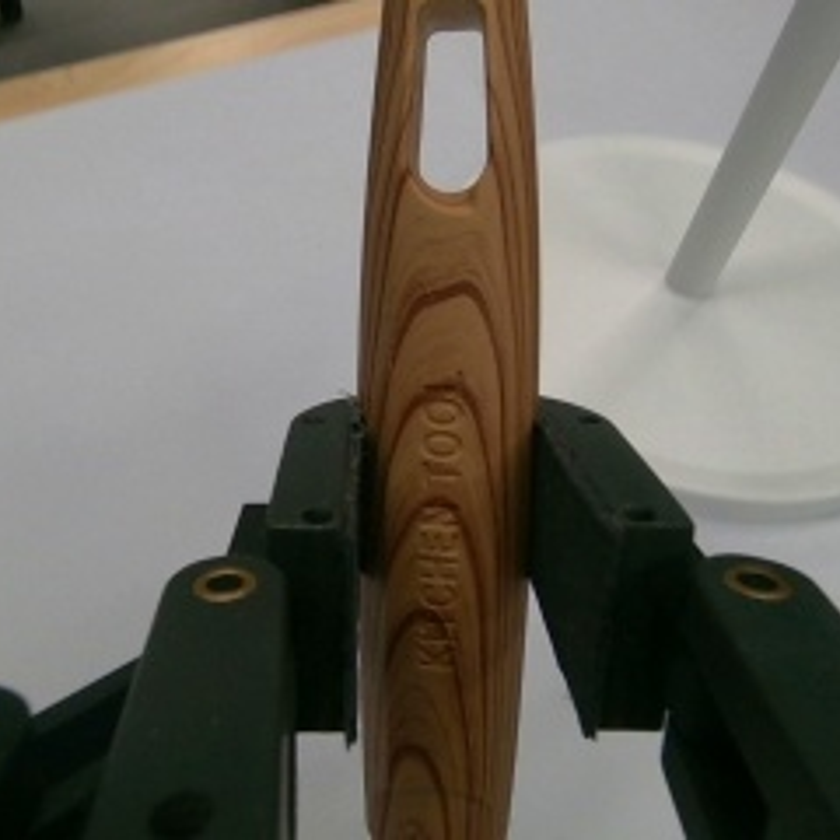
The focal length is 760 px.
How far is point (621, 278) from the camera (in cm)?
31.0
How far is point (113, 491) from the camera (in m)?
0.246
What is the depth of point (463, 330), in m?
0.093
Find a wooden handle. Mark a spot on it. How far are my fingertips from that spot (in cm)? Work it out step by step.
Where the fingertips would meet: at (429, 470), depth: about 11.4 cm
Wooden handle: at (449, 330), depth: about 9.3 cm
Forward = object depth - fingertip depth = 9.3 - 11.4 = -2.1 cm
Right of the fingertips: about 0.1 cm
Down from the fingertips: about -1.8 cm
Total distance = sqrt(forward^2 + right^2 + down^2) = sqrt((-2.1)^2 + 0.1^2 + (-1.8)^2) = 2.8 cm
